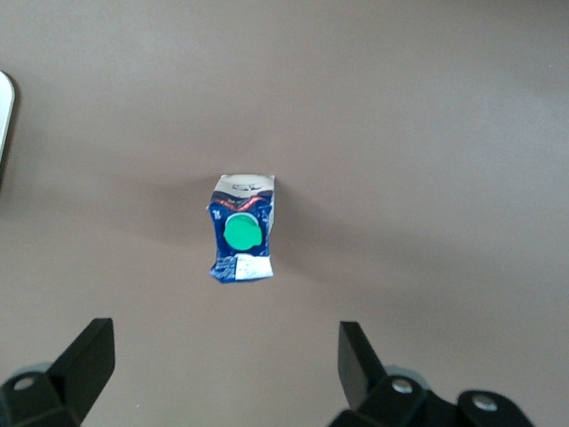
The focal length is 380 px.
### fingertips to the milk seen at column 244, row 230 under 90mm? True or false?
false

